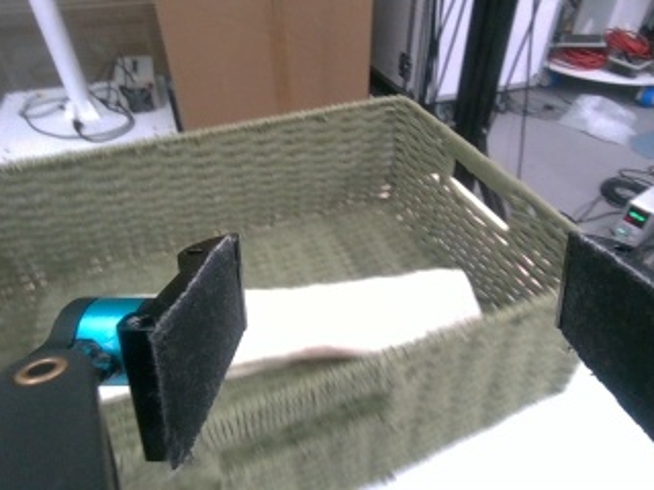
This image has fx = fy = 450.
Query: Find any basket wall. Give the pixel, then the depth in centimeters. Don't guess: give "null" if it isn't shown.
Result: (383, 388), 20.9 cm
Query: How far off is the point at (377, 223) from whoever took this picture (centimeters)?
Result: 45.0 cm
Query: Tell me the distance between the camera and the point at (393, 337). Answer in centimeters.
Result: 31.7 cm
